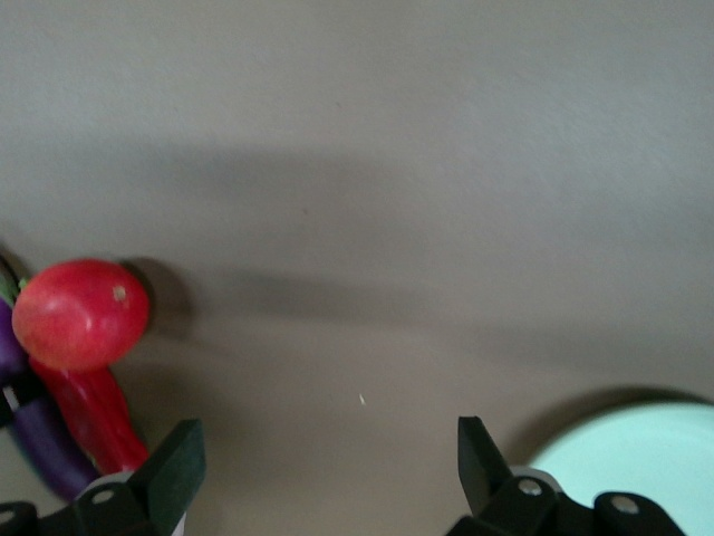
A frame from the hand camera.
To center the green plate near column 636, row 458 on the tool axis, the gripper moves 21.5cm to the right and 9.5cm down.
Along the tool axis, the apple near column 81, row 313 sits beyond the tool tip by 11.7cm.
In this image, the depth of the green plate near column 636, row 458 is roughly 31.3cm.
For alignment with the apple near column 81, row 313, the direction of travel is left.
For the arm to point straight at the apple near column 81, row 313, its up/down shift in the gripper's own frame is 1.8cm up.
